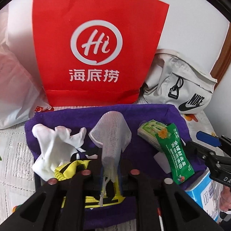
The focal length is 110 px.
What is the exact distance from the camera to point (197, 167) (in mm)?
179

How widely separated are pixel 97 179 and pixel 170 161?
163 mm

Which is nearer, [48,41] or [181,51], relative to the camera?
[48,41]

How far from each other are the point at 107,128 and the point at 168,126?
128 mm

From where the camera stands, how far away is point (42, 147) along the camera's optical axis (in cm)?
11.7

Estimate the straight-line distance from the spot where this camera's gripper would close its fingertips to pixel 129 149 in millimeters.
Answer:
95

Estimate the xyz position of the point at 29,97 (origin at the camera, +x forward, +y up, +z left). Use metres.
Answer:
(0.183, 0.044, 0.187)

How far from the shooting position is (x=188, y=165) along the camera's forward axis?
0.17 metres

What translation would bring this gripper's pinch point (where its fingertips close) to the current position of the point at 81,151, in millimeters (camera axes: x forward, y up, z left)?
(41, -14, 50)

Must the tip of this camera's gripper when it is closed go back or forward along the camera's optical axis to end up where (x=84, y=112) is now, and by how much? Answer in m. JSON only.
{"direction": "forward", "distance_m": 0.082}

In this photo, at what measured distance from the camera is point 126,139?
0.14m

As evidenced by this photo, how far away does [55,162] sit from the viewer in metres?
0.13

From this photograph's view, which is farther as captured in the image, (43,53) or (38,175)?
(43,53)

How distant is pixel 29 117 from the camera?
189 mm

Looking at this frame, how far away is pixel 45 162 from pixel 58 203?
9.4cm

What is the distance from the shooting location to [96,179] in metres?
0.07

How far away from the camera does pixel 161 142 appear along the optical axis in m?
0.18

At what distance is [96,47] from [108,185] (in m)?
0.22

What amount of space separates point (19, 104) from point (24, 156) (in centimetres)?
10.6

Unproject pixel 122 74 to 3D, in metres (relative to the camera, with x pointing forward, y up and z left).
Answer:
(0.208, 0.082, -0.015)

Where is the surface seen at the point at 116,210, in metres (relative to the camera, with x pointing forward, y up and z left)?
(0.121, -0.145, -0.004)

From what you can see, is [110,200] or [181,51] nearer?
[110,200]

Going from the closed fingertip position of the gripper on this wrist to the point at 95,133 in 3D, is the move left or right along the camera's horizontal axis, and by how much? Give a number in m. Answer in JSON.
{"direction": "left", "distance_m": 0.018}

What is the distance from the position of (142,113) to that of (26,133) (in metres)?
0.25

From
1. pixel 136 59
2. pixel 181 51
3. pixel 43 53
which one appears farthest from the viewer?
pixel 181 51

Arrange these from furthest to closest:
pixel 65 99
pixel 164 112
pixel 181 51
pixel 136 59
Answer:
pixel 181 51, pixel 164 112, pixel 65 99, pixel 136 59

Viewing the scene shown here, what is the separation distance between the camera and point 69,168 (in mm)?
119
